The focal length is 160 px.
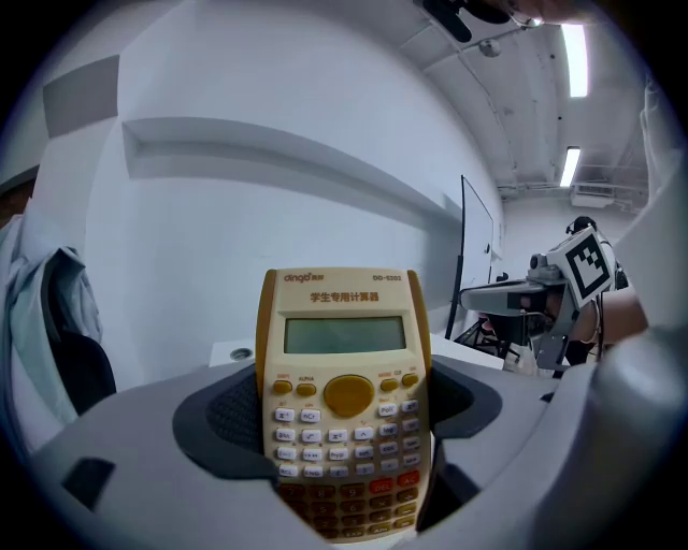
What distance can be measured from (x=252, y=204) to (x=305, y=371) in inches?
26.46

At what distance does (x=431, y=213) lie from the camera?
1217 millimetres

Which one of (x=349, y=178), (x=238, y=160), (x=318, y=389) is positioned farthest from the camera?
(x=349, y=178)

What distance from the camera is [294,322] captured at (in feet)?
0.239

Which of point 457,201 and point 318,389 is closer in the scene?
point 318,389

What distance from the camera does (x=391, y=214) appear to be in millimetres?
974

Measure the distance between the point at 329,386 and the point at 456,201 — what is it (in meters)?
1.649

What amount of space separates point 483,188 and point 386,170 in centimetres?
235.2

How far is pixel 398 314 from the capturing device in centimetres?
7.7

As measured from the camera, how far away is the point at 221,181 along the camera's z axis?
0.471 metres

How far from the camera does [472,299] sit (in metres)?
0.177

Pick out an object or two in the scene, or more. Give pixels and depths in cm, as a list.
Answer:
- calculator (345, 392): 6.0 cm

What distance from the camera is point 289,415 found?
54 mm

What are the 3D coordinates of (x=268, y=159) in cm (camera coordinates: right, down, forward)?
(-31.6, -47.3, 54.9)

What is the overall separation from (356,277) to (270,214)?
642 mm

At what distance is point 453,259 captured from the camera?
1.612 m

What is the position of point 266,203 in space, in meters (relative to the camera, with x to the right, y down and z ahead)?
(-0.314, -0.281, 0.579)

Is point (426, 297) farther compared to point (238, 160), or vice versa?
point (426, 297)
